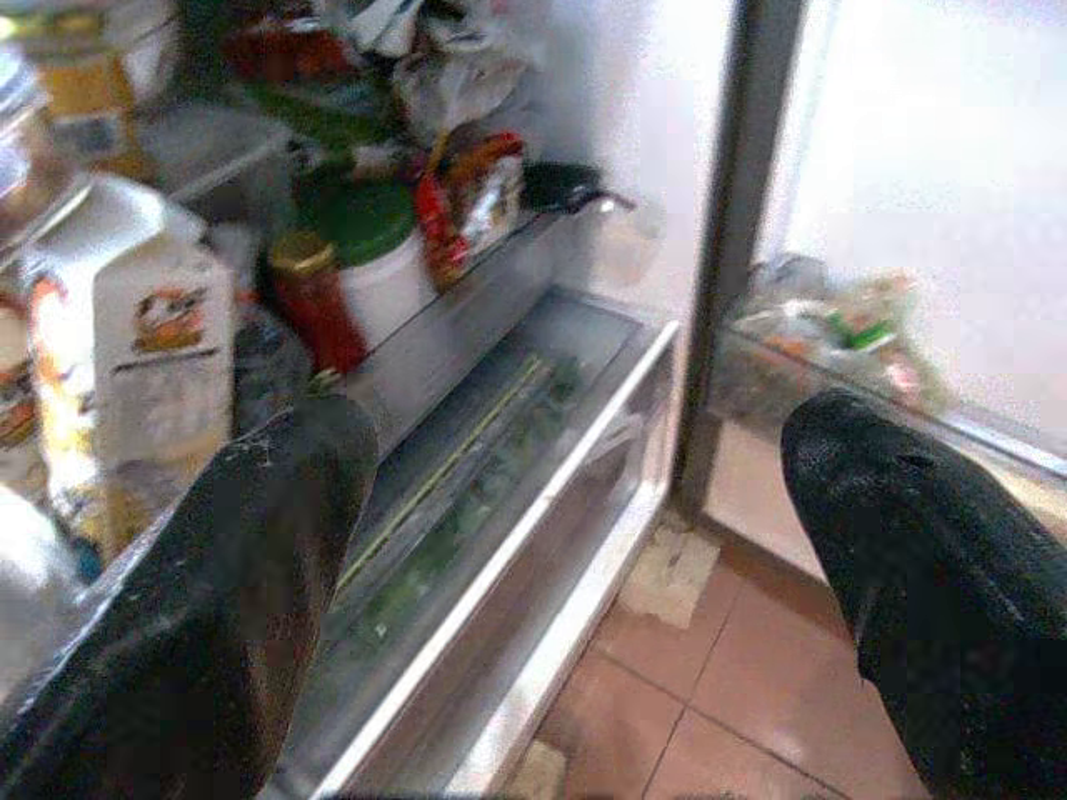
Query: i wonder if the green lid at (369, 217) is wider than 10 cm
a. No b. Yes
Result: a
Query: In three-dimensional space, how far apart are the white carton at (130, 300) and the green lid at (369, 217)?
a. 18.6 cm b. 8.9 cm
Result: a
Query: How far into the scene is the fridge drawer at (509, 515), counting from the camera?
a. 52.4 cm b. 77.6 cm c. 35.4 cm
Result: a
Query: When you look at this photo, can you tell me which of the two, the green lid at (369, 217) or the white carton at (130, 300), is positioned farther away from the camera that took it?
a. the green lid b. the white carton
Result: a
